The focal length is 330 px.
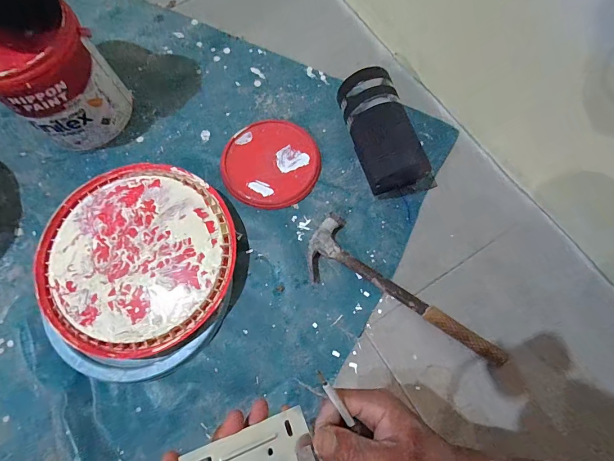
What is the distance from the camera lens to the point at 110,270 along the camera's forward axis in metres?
0.53

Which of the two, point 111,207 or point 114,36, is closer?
point 111,207

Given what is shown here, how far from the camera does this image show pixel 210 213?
0.56 m

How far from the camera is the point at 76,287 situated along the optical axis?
0.53 meters

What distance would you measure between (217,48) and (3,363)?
0.69 m

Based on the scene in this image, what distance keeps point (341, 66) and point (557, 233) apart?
53.0 cm

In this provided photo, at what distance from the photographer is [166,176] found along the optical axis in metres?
0.58

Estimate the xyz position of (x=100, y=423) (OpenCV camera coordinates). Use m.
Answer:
(-0.304, 0.284, 0.493)

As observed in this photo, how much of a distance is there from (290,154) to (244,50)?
0.27m

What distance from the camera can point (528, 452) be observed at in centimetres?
46.2

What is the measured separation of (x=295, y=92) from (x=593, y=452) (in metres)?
0.75

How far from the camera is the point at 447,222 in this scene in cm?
58.1

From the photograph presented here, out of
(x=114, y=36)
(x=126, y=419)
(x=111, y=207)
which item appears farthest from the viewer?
(x=114, y=36)

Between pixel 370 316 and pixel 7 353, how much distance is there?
1.892ft

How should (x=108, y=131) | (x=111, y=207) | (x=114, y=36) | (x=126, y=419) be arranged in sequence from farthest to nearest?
(x=114, y=36), (x=108, y=131), (x=111, y=207), (x=126, y=419)

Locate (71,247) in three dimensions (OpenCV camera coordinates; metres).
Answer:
(-0.383, 0.027, 0.544)

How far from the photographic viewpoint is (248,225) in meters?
0.59

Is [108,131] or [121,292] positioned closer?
[121,292]

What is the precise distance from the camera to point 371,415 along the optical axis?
29.2 cm

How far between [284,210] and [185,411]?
35.1cm

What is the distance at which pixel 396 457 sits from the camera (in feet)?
0.88

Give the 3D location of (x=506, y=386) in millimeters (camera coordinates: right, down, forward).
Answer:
(298, 232, 498)

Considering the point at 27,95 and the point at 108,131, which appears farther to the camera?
the point at 108,131
